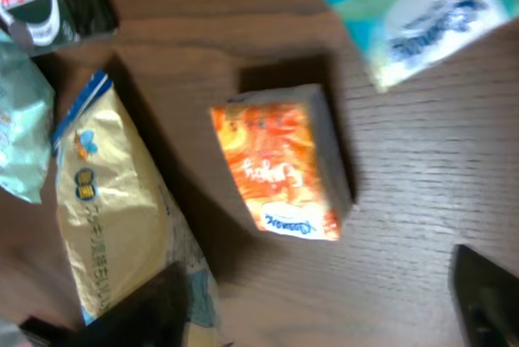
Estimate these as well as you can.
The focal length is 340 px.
* **tip-to-green-and-teal translucent plastic packet at (15, 93) offset:** Left: 18.8 cm / up: 1.8 cm / forward: 14.0 cm
